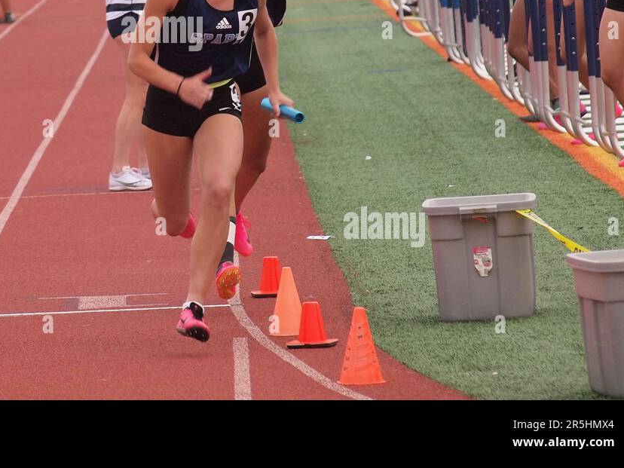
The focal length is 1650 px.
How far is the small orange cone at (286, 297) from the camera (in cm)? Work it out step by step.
Opposite edges: (290, 267), (281, 337)
Physical size ≈ 30.9 cm
Apparent size = sqrt((290 - 281)^2 + (337 - 267)^2) = 71 px
Distance = focal length * physical size / apparent size = 1650 * 30.9 / 71 = 718.1 cm
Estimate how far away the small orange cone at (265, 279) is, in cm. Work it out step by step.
Opposite edges: (276, 256), (262, 298)
Physical size ≈ 21.2 cm
Apparent size = sqrt((276 - 262)^2 + (298 - 256)^2) = 44 px
Distance = focal length * physical size / apparent size = 1650 * 21.2 / 44 = 795.0 cm
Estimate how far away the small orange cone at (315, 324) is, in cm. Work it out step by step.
Opposite edges: (287, 343), (336, 343)
Physical size ≈ 20.8 cm
Apparent size = 336 - 287 = 49 px
Distance = focal length * physical size / apparent size = 1650 * 20.8 / 49 = 700.4 cm
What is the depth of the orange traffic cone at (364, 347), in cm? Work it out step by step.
Opposite edges: (360, 306), (360, 386)
Physical size ≈ 30.5 cm
Apparent size = 386 - 306 = 80 px
Distance = focal length * physical size / apparent size = 1650 * 30.5 / 80 = 629.1 cm
